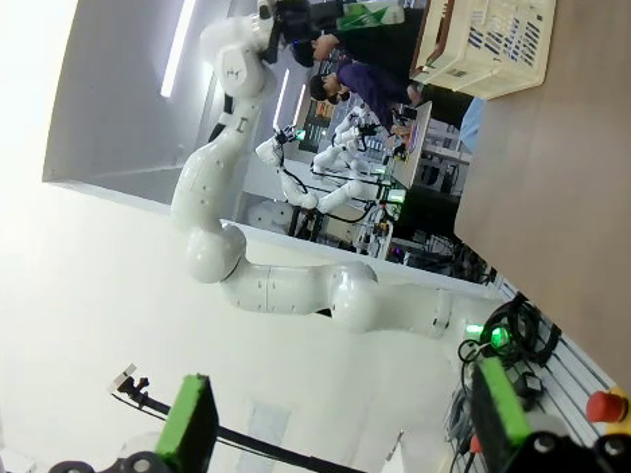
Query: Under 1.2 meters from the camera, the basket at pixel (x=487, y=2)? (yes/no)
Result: Yes
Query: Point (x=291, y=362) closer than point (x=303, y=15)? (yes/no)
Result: No
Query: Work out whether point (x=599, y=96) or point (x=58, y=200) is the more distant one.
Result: Point (x=58, y=200)
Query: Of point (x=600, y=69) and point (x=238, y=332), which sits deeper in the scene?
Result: Point (x=238, y=332)
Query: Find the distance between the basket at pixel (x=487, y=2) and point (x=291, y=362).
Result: 1.53 meters
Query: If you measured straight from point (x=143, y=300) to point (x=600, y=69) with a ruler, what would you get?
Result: 1.90 meters
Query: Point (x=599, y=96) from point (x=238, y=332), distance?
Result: 1.63 meters
